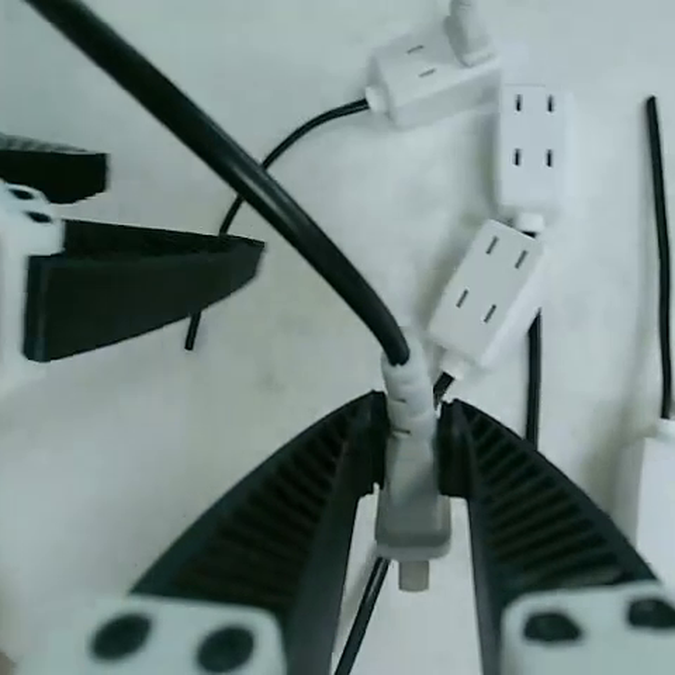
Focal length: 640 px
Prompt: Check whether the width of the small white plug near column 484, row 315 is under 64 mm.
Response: Yes

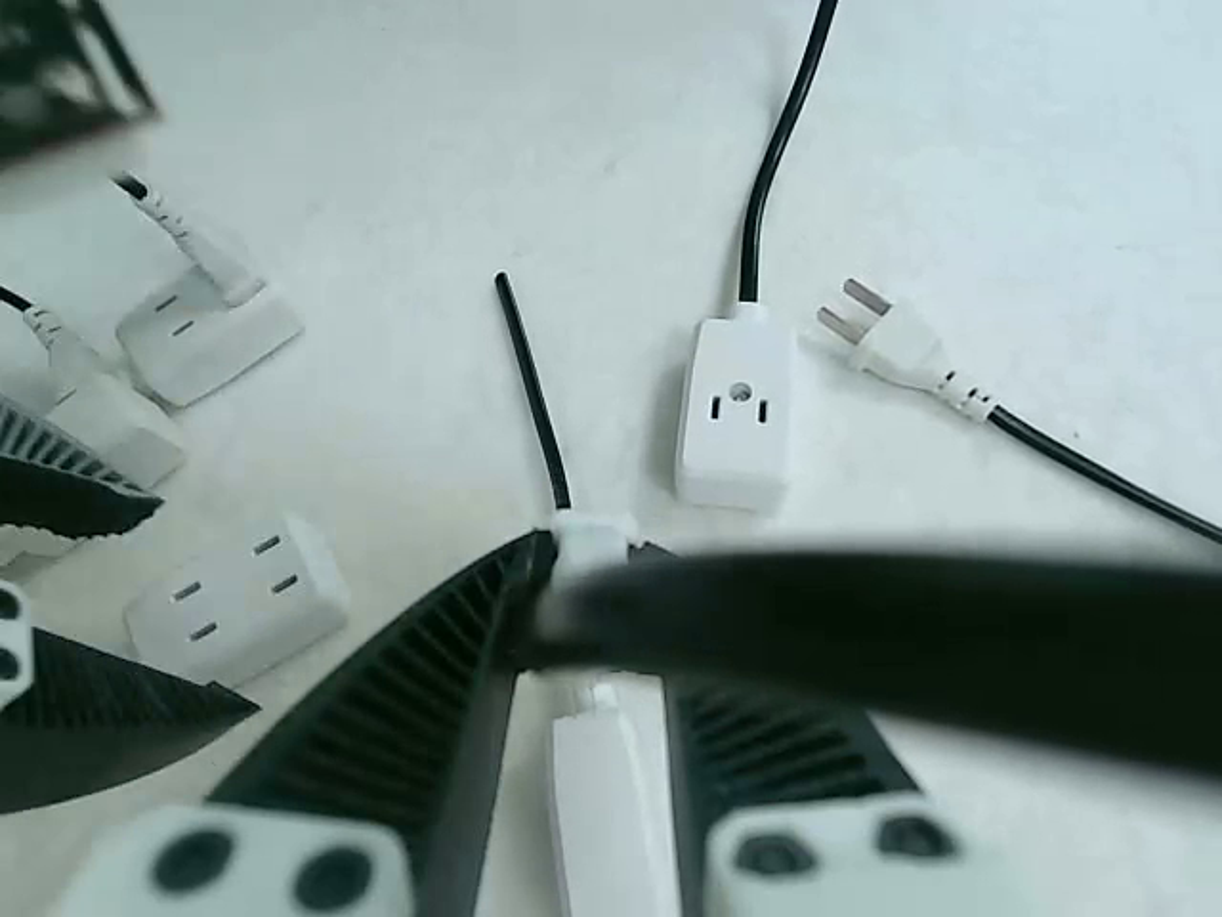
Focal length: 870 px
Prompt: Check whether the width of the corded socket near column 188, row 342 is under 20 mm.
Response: No

